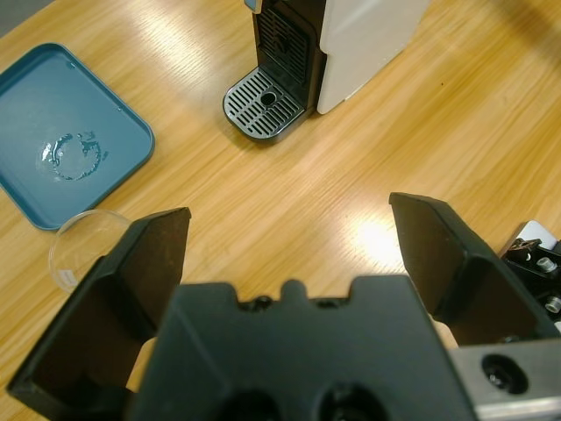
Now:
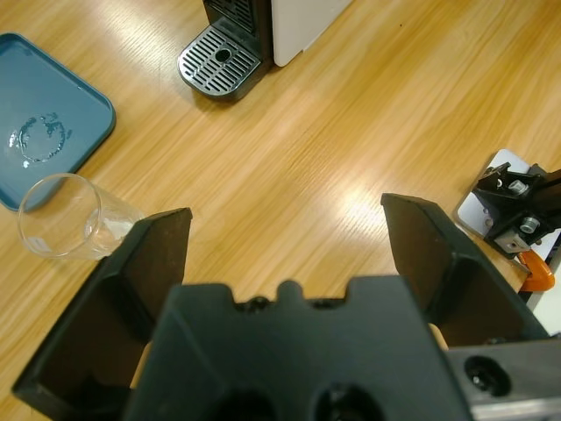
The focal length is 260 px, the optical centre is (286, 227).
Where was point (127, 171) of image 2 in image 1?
[160, 200]
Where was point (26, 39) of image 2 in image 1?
[69, 52]
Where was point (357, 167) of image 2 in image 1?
[387, 222]
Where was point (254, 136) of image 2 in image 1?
[289, 179]
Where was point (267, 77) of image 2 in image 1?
[307, 123]
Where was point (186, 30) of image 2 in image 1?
[233, 65]
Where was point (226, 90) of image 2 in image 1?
[268, 134]
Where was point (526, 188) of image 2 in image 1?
[554, 267]
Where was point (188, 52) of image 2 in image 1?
[234, 91]
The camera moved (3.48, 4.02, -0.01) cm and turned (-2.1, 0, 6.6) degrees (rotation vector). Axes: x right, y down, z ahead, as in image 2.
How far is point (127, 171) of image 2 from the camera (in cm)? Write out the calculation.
In image 1: (160, 200)
Lens distortion: small
With the camera's turn undone = (160, 200) rotated by (2.1, 0, -6.6) degrees = (157, 205)
Parallax in y = 205 - 171 = 34 px
Pixels from centre = 205 - 227 = -22 px
Depth = (focal length × move down - pixels from centre × move ahead) / parallax = (260 × 4.02 - (-22) × (-0.01)) / 34 = (1045.2 - 0.22) / 34 = 1044.98 / 34 = 30.7 cm
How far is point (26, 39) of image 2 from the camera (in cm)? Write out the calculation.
In image 1: (69, 52)
Lens distortion: too large to triangulate
Estimated depth ≈ 32.4 cm
